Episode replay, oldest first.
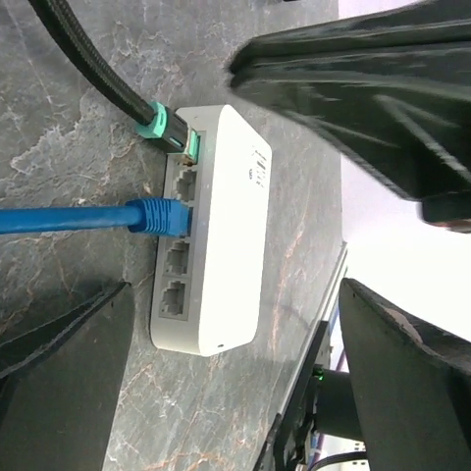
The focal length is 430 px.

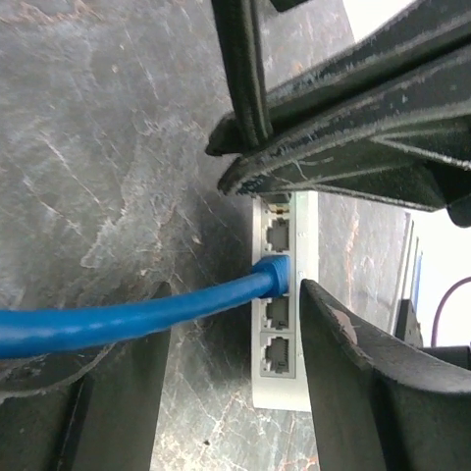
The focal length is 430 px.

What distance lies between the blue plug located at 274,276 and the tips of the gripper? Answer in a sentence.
The blue plug located at 274,276 is located 0.015 metres from the end effector's fingertips.

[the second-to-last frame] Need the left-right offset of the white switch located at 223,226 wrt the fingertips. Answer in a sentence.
The horizontal offset in the image from the tool tip to the white switch located at 223,226 is 0.004 metres to the left.

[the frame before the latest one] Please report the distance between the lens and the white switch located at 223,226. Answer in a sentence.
Relative to the camera, the white switch located at 223,226 sits at a depth of 0.174 metres.

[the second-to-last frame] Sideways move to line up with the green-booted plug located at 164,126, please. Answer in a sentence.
Relative to the jaws, the side-to-side position of the green-booted plug located at 164,126 is 0.023 metres to the left.

